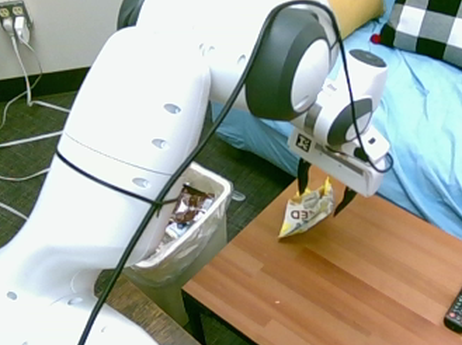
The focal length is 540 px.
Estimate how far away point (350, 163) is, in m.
1.02
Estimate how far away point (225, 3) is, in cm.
48.5
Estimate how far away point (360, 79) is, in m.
0.88
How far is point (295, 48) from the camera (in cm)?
46.1
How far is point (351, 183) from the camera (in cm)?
103.3
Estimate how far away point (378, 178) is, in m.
1.00
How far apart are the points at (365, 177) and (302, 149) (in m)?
0.14
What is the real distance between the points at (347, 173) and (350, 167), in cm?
1.4
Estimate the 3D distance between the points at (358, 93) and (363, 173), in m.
0.19
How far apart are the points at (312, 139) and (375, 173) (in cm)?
14.4
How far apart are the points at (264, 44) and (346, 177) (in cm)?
60.0
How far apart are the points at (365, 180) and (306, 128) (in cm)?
18.7
